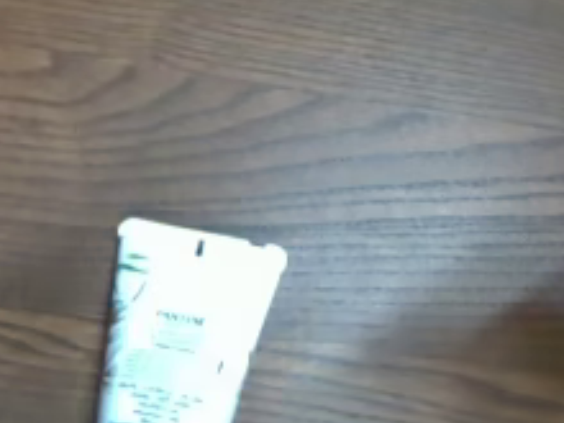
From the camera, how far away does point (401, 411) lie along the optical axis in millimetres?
396

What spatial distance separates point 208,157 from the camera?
405 mm

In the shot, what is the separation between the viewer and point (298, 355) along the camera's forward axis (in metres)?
0.40

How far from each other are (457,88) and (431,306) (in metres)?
0.11

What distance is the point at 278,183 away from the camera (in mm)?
406

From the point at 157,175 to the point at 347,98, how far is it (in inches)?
3.97

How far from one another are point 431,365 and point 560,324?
0.07 metres

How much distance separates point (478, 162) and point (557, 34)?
3.38 inches

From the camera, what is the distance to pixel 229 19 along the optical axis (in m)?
0.42

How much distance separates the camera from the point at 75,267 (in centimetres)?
39.2

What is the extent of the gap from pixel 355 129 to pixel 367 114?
0.01 m

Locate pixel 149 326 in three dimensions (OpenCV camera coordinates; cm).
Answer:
(-5.6, 4.8, 36.8)

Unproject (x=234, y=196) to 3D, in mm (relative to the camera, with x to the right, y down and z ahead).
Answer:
(-22, -8, 403)

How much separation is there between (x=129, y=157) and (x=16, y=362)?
0.340 feet

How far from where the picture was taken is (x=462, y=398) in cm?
39.9

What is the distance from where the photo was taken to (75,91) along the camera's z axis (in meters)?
0.40

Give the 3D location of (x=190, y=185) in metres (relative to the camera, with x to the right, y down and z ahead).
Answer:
(-0.043, -0.013, 0.402)

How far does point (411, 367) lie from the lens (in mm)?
399
